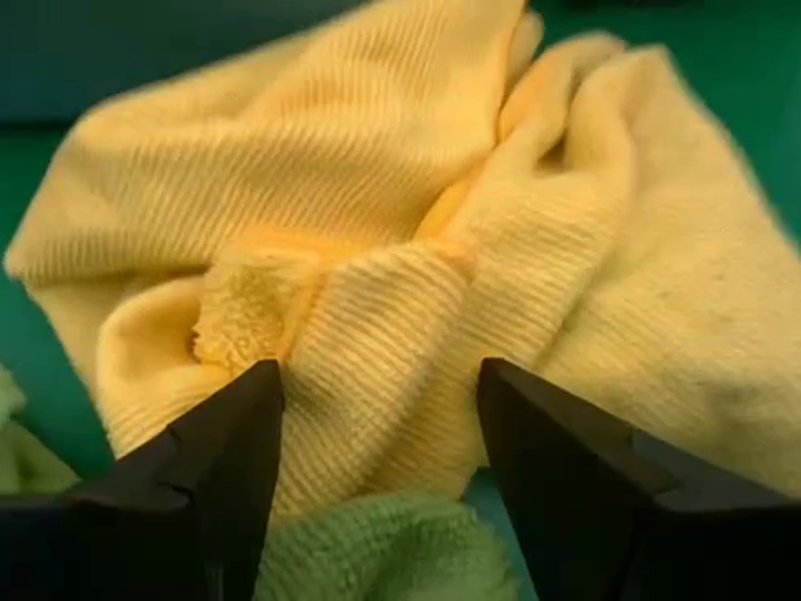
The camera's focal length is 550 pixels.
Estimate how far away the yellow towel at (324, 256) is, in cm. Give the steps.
Physical size ~ 18.1 cm
Edges: (7, 268), (786, 241)
Size in pixels = sqrt((786 - 7)**2 + (268 - 241)**2) = 779 px
Distance from the camera = focal length * physical size / size in pixels = 550 * 18.1 / 779 = 12.8 cm
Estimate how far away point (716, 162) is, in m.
0.126
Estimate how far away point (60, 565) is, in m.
0.035
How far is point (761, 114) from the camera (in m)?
0.195
